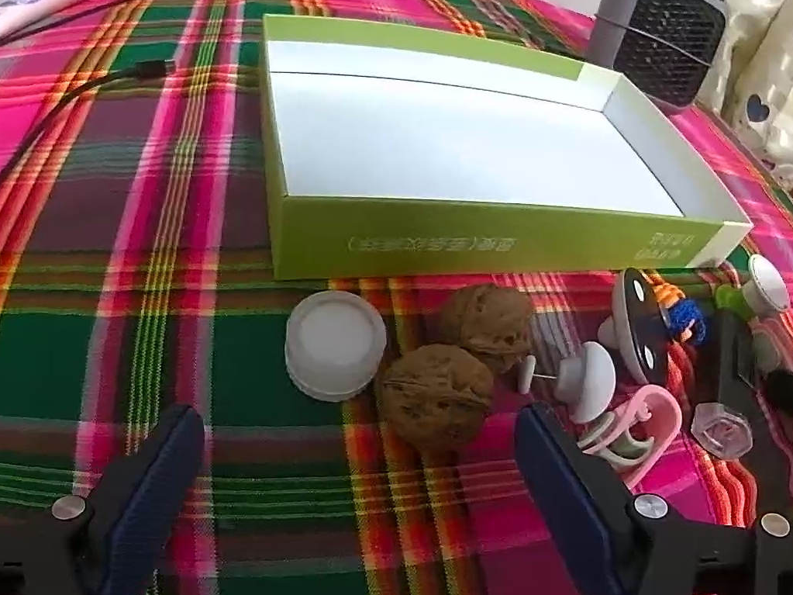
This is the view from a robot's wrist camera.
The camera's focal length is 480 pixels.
the white cap located at x=334, y=334 broader than 6.4 centimetres
no
